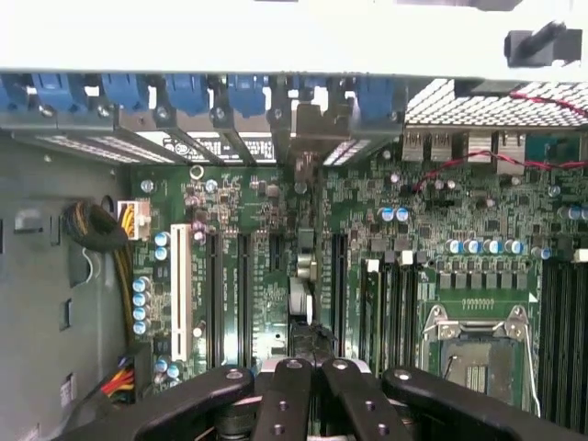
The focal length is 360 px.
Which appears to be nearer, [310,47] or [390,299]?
[310,47]

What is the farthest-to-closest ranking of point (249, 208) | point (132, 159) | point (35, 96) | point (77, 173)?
1. point (249, 208)
2. point (132, 159)
3. point (77, 173)
4. point (35, 96)

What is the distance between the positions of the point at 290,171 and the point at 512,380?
0.207 meters

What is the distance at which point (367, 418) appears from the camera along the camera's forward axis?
7.9 cm

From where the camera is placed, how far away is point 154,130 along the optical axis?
0.139 metres

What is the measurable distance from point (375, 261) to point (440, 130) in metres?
0.087

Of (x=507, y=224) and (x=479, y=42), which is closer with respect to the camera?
(x=479, y=42)

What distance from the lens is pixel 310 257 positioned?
177mm

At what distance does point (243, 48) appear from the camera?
0.086m

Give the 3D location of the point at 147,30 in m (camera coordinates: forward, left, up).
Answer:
(0.085, 0.035, 0.046)

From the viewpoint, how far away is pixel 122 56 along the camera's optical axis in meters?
0.085

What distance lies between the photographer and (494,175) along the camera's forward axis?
240 millimetres

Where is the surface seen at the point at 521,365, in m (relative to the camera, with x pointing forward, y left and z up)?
(0.244, -0.156, -0.096)

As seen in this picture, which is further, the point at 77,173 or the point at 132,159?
the point at 132,159

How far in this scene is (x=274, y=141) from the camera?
15.6 centimetres

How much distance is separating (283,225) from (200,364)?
10.8cm

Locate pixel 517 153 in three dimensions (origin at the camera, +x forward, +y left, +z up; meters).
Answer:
(0.211, -0.132, 0.042)

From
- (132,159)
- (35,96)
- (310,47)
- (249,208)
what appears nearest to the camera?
(310,47)

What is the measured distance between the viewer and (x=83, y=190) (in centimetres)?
19.2

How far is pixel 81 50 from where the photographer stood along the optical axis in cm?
8.5

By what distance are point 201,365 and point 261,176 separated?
5.17 inches

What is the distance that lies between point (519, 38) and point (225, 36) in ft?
0.235

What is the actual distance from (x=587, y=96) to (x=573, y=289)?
15.3 cm
